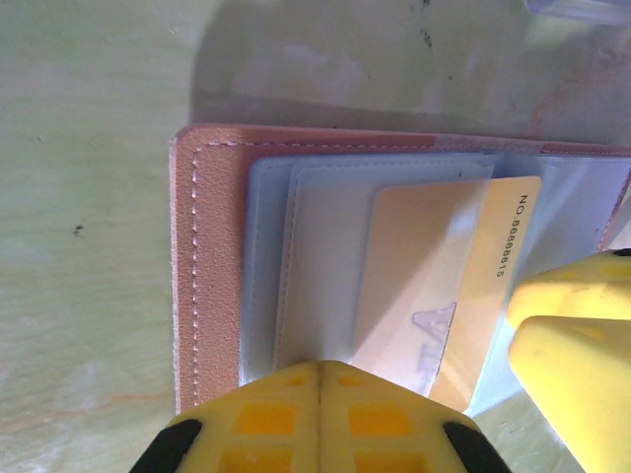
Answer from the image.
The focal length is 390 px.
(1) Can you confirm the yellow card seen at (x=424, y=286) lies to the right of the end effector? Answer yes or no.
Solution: yes
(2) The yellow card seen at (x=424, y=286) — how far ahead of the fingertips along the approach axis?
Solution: about 0.5 in
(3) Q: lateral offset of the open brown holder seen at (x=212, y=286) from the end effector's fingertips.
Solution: left: 0.8 in
